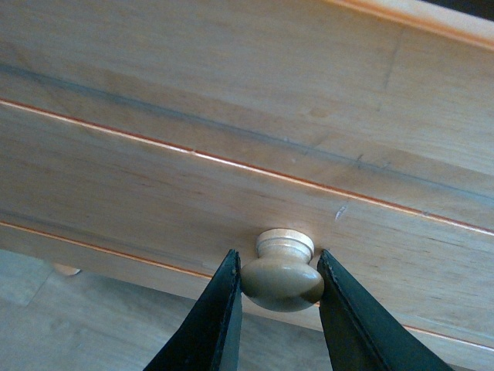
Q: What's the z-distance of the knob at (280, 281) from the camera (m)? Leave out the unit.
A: 0.083
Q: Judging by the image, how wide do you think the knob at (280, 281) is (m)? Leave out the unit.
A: 0.021
